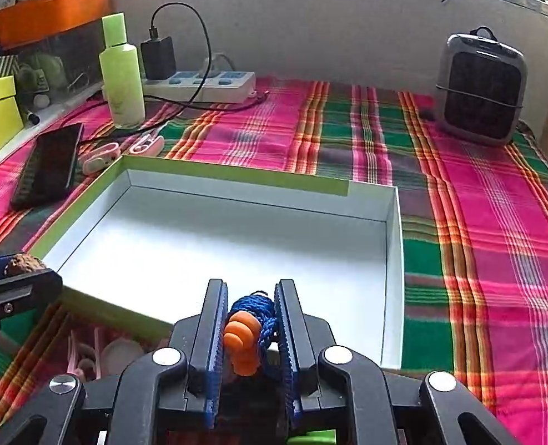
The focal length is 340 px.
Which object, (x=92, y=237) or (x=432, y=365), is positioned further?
(x=92, y=237)

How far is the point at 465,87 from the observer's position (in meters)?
0.341

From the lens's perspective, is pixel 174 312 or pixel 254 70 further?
pixel 254 70

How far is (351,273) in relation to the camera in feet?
0.750

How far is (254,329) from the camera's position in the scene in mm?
106

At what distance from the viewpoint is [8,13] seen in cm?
38.4

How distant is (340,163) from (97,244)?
0.236m

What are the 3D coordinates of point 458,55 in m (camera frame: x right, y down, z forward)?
(0.221, -0.191, 0.324)

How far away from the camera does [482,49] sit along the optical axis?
307 millimetres

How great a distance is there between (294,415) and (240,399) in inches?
3.45

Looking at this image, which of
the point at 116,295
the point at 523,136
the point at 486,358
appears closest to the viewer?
the point at 486,358

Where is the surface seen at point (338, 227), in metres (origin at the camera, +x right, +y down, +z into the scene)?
(0.050, 0.004, 0.262)

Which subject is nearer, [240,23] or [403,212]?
[403,212]

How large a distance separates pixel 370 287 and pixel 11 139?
1.829ft

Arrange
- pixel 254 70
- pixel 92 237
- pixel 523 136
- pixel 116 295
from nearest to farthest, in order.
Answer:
pixel 116 295 < pixel 92 237 < pixel 523 136 < pixel 254 70

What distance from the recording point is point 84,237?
249 mm

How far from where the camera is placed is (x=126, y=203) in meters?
0.286

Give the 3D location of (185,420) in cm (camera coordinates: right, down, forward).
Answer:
(-1.9, 4.5, 6.6)

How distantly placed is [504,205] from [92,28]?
0.734 meters

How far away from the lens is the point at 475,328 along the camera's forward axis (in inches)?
7.50

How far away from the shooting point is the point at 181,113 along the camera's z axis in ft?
1.434

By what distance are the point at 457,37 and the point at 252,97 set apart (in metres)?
0.298

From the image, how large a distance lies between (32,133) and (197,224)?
0.392m
